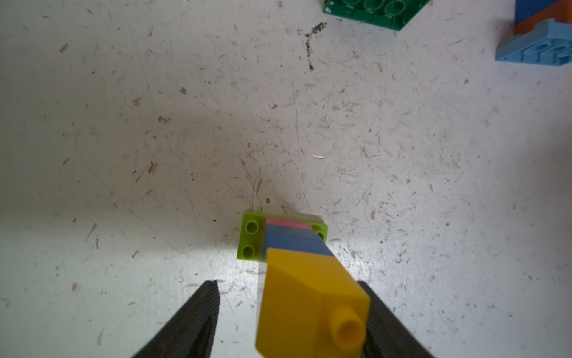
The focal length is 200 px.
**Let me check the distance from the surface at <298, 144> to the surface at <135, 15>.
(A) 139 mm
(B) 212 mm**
A

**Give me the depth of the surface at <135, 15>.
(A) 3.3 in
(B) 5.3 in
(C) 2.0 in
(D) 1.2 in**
B

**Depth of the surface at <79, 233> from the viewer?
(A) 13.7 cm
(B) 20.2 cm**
A

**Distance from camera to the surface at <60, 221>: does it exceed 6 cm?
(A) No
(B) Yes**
B

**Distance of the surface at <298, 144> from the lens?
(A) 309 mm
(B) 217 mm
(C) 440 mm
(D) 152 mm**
D

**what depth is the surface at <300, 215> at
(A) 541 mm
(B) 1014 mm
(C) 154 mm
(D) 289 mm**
C

